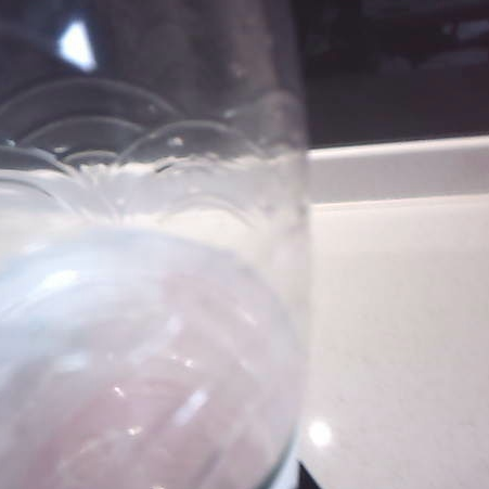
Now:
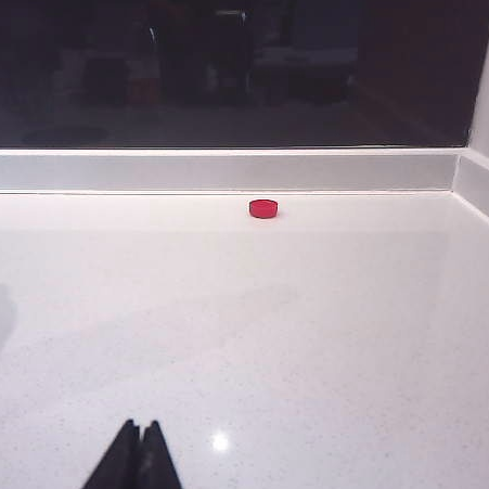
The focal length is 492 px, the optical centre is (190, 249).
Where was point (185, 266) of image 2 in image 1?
[484, 348]
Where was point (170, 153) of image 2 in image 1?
[363, 154]
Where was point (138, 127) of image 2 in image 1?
[313, 122]
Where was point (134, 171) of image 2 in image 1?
[311, 183]
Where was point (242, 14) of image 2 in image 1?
out of view
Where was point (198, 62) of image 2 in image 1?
[408, 23]
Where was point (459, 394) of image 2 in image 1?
out of view
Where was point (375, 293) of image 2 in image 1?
out of view
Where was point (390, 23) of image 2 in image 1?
out of view
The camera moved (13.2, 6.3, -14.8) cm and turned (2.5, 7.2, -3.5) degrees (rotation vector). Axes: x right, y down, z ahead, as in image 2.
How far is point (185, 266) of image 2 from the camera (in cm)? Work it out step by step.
Same point in image 1: (484, 348)
Lens distortion: small
Corrected for the turn = (484, 348) rotated by (-2.5, -7.2, 3.5) degrees = (401, 379)
Shift in x = 401 − 185 = 216 px
Pixels from centre = 401 − 190 = 211 px
Depth = (focal length × move right − pixels from centre × move ahead) ÷ shift = (492 × 13.2 − 211 × (-14.8)) ÷ 216 = (6494.4 − (-3122.8)) ÷ 216 = 9617.2 ÷ 216 = 44.5 cm
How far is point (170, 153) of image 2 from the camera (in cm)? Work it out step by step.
Same point in image 1: (363, 154)
Lens distortion: small
Corrected for the turn = (363, 154) rotated by (-2.5, -7.2, 3.5) degrees = (300, 187)
Shift in x = 300 − 170 = 130 px
Pixels from centre = 300 − 190 = 110 px
Depth = (focal length × move right − pixels from centre × move ahead) ÷ shift = (492 × 13.2 − 110 × (-14.8)) ÷ 130 = (6494.4 − (-1628)) ÷ 130 = 8122.4 ÷ 130 = 62.5 cm
